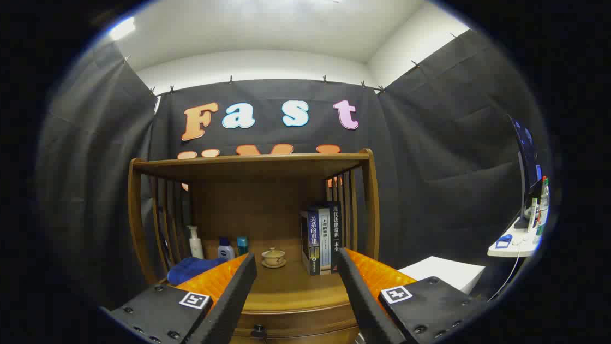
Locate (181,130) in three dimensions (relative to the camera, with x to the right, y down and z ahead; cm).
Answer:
(-86.3, -34.2, 97.4)

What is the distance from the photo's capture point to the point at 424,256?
887 mm

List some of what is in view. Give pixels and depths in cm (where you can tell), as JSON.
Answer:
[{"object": "small beige lidded teacup", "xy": [273, 258], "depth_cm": 55.2}, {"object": "wooden bench", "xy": [289, 289], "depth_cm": 39.2}, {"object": "closed wooden drawer", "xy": [289, 324]}, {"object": "white ceiling", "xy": [267, 27]}, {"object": "white side table", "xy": [511, 248]}, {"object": "blue folded cloth", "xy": [191, 268], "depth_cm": 34.8}]

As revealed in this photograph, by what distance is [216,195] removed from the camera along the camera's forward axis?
62.0 cm

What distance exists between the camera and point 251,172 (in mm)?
430

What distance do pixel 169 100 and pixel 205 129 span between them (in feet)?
1.789

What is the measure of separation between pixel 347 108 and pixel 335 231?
112.8 cm

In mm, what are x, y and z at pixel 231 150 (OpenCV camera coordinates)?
(-460, -157, 1018)

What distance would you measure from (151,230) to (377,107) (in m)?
2.051

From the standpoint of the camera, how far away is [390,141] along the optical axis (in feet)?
4.203

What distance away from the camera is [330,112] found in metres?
1.227

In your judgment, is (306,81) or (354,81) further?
(354,81)

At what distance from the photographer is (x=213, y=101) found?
106.3 cm

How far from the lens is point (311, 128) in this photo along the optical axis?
1159 millimetres

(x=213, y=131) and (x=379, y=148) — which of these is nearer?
(x=213, y=131)

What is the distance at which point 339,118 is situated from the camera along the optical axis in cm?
123.2

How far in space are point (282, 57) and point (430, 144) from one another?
179.8cm

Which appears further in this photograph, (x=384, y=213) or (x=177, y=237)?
(x=384, y=213)
